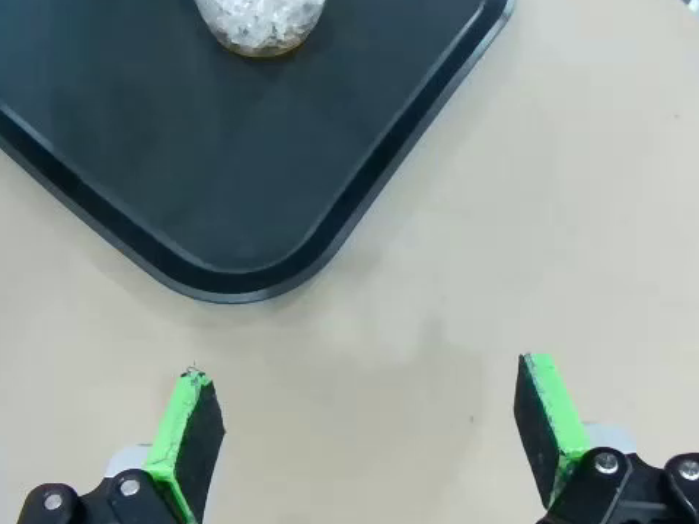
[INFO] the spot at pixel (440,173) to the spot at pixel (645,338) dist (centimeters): 15.1
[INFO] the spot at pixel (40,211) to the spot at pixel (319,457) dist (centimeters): 18.3
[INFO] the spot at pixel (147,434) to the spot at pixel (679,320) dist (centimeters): 29.7
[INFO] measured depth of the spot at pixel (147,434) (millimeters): 231
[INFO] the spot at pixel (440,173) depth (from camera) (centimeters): 25.6
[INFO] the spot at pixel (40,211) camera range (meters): 0.232
